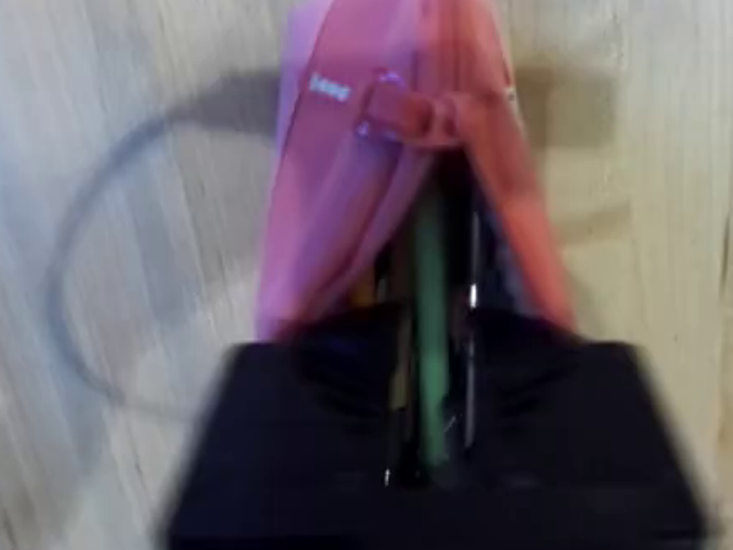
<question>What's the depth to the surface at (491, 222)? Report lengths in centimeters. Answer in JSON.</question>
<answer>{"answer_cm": 18.6}</answer>
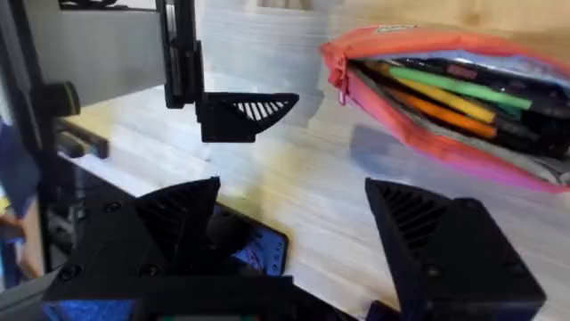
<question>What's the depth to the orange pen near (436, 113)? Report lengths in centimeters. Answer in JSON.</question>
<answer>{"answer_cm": 28.2}</answer>
